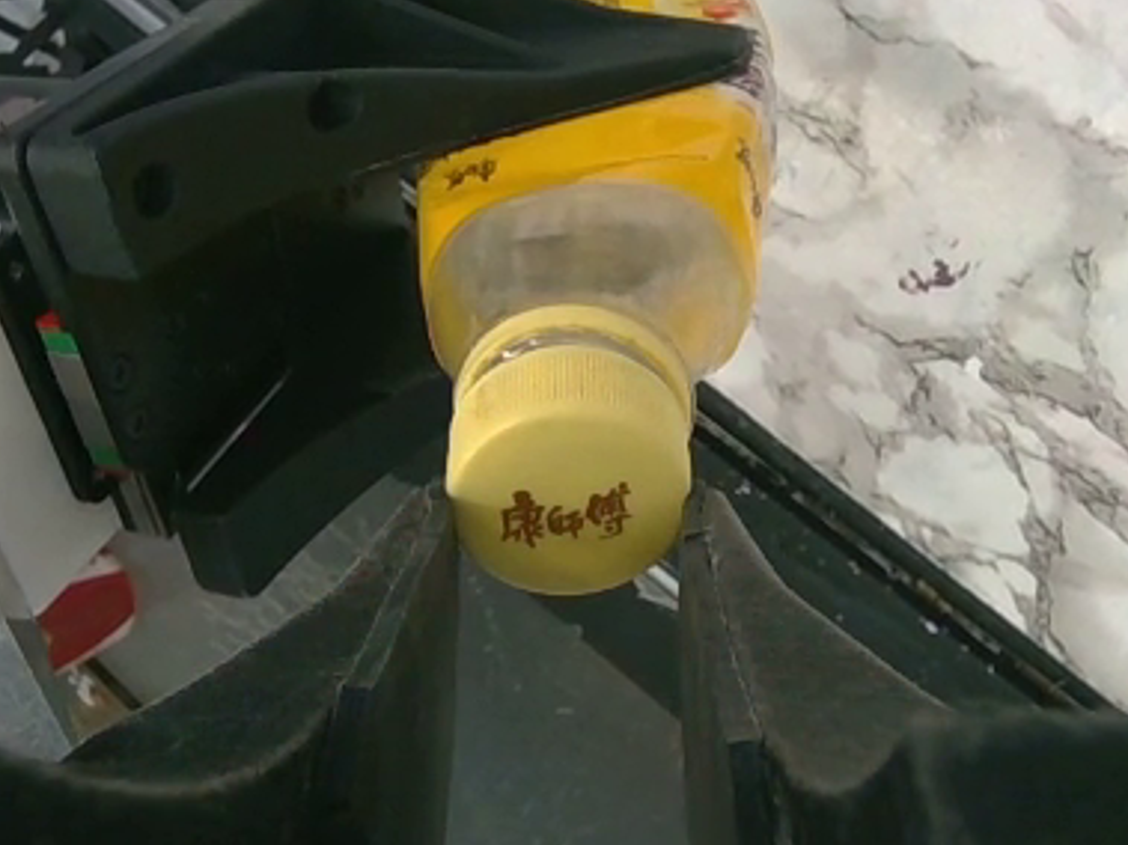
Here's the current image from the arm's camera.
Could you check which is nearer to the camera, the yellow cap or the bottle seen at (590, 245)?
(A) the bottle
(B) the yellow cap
B
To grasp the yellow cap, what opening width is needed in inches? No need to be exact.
1 in
